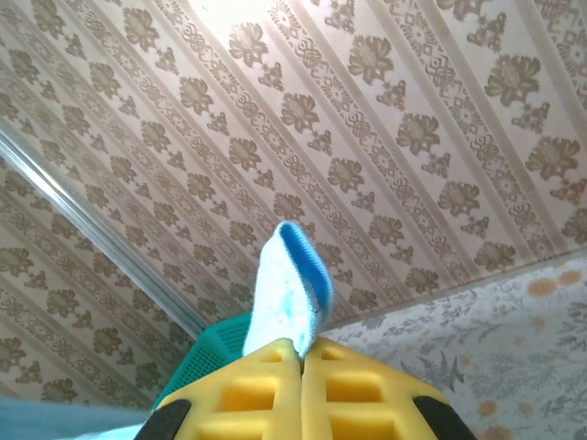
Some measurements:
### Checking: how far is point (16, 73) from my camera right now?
about 73 cm

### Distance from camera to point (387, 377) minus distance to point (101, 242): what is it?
about -85 cm

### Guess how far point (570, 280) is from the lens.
about 53 cm

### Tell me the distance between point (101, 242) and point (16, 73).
about 41 cm

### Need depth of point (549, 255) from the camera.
about 60 cm

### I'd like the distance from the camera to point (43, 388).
about 73 cm

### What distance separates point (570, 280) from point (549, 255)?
about 8 cm

